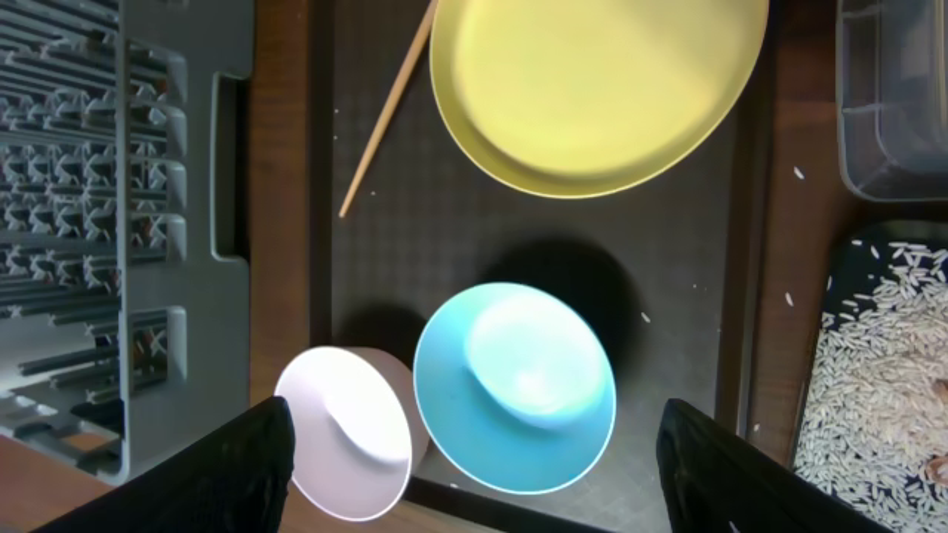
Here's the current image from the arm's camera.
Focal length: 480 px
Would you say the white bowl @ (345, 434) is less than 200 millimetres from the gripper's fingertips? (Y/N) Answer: N.
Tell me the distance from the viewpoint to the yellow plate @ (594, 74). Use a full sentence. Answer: The camera is separated from the yellow plate @ (594, 74) by 281 millimetres.
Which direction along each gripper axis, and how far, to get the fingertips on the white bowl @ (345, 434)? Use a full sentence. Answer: The hand-frame displacement from the fingertips to the white bowl @ (345, 434) is 99 millimetres left, 207 millimetres down and 215 millimetres forward.
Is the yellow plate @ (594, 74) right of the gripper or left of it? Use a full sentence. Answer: Relative to my fingers, the yellow plate @ (594, 74) is on my right.
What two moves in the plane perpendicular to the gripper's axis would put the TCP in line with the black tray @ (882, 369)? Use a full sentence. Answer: In the gripper frame, pointing the fingers straight at the black tray @ (882, 369) calls for a shift of 201 millimetres right and 72 millimetres down.
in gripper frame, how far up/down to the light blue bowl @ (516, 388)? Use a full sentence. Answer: The TCP, moving up or down in the end effector's frame to center on the light blue bowl @ (516, 388), needs to go 133 millimetres down.
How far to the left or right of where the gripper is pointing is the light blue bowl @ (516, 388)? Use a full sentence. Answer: The sideways correction needed to align the end effector with the light blue bowl @ (516, 388) is 29 millimetres right.
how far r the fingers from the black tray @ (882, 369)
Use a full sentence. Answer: The black tray @ (882, 369) sits 245 millimetres from the gripper's fingertips.
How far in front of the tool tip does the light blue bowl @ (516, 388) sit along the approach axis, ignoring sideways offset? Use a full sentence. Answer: Only counting the approach direction, the light blue bowl @ (516, 388) is forward of the fingertip plane by 181 millimetres.
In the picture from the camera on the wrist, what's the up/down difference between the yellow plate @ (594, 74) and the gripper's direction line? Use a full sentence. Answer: To line the gripper up with the yellow plate @ (594, 74) in its own frame, it must move 56 millimetres up.
